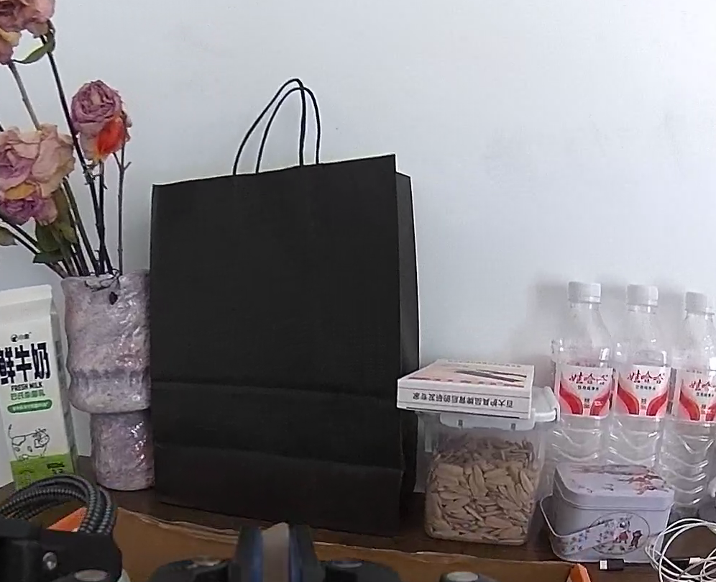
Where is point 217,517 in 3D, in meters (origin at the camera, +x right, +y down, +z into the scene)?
(-0.133, 0.215, 0.467)

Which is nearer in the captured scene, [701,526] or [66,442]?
[701,526]

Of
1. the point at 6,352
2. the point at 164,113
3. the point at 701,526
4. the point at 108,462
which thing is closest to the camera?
the point at 701,526

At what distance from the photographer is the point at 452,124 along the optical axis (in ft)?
1.748

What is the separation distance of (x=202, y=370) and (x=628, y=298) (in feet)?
1.368

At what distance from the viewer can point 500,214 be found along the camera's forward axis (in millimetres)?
525

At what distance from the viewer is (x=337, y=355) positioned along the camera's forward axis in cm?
44.7

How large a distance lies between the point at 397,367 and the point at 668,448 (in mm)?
284

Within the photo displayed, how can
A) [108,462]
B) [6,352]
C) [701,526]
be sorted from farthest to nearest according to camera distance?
[108,462] > [6,352] > [701,526]

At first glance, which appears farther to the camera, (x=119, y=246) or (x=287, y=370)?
(x=119, y=246)

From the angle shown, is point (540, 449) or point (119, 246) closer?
point (540, 449)

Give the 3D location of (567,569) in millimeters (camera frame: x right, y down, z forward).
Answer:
(123, 146, 253)

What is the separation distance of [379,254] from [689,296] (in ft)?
1.021

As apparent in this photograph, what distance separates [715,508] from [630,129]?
1.282 ft

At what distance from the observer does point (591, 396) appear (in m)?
0.455

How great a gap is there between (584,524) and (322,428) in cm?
24.0

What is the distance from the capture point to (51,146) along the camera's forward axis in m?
0.423

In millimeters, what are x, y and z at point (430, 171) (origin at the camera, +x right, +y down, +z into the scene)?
(75, -124, 539)

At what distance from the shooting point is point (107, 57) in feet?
2.046

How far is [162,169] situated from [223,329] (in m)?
0.251

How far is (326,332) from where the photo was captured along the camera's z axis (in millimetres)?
450

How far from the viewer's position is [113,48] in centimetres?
62.2

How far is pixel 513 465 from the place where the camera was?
1.350ft
